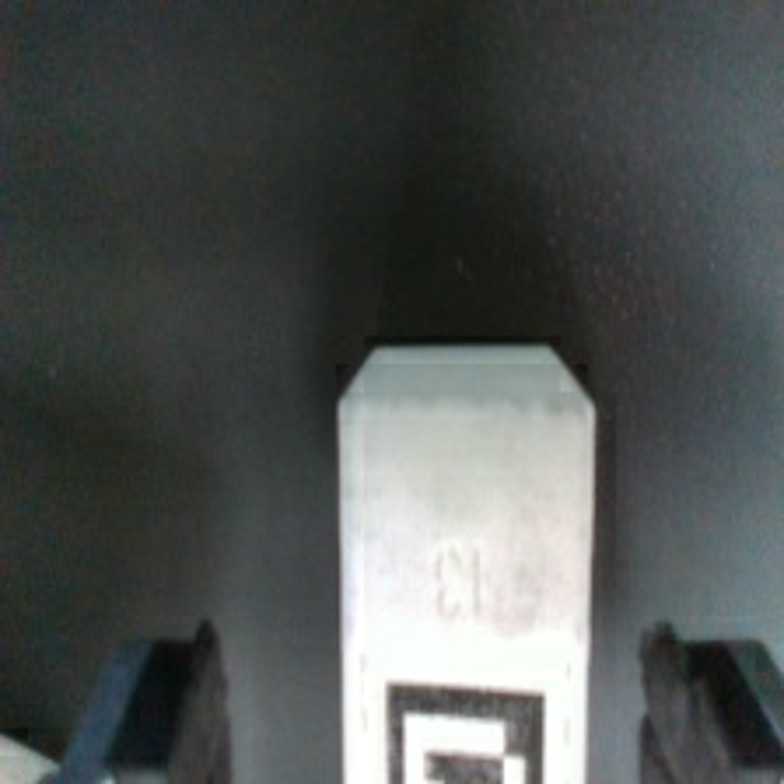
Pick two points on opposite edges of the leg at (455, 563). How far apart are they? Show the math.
Real size ≈ 3.2 cm
Opposite edges: (341, 563), (589, 563)
Size in the image = 589 - 341 = 248 px
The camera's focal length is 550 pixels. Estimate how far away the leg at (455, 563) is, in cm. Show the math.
Distance = focal length · real size / size in the image = 550 · 3.2 / 248 = 7.1 cm
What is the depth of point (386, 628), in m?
0.07
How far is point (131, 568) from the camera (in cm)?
10.6
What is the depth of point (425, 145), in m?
0.10
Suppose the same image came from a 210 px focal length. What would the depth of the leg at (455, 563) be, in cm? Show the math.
Distance = focal length · real size / size in the image = 210 · 3.2 / 248 = 2.7 cm
